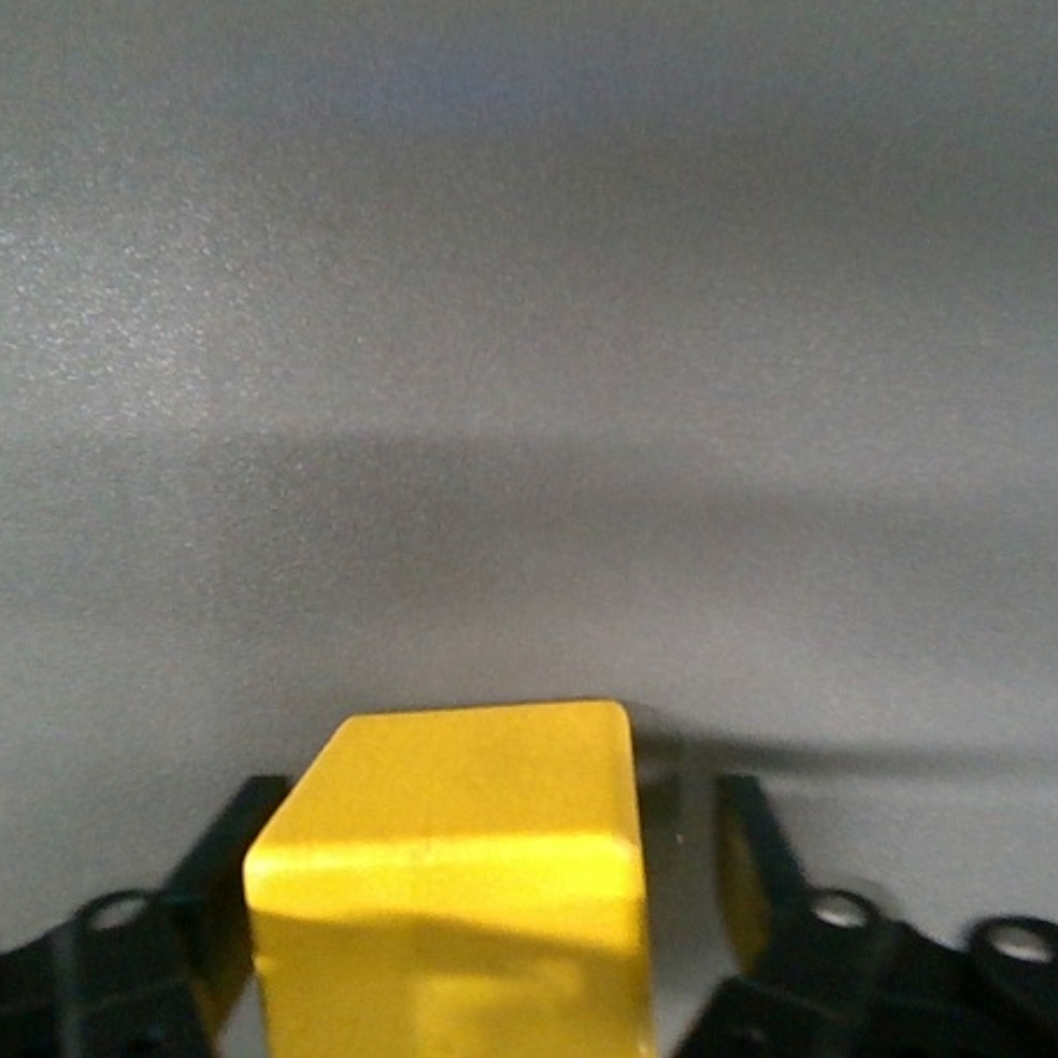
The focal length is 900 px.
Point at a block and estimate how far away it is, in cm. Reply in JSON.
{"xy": [456, 875], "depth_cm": 10.3}
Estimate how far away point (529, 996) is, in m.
0.105
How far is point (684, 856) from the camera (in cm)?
15.5
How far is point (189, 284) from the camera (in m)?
0.147
